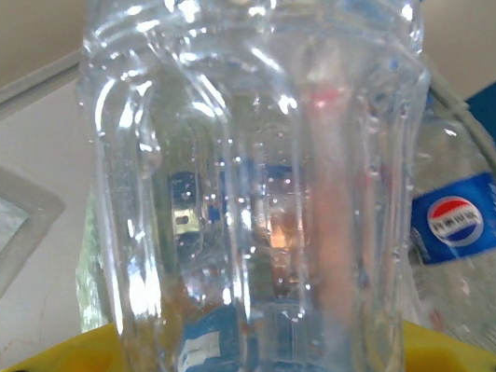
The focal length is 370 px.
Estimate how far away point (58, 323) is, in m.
0.361
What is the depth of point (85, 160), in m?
0.422
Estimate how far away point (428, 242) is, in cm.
21.6
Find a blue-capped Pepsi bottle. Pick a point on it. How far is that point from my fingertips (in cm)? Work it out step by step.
Where the fingertips would meet: at (261, 329), depth: about 9.4 cm
Blue-capped Pepsi bottle: at (475, 263), depth: about 20.0 cm
Ahead = object depth - fingertip depth = 20.0 - 9.4 = 10.6 cm
Right of the fingertips: about 11.9 cm
Down from the fingertips: about 0.4 cm
Distance = sqrt(ahead^2 + right^2 + down^2) = sqrt(10.6^2 + 11.9^2 + 0.4^2) = 15.9 cm
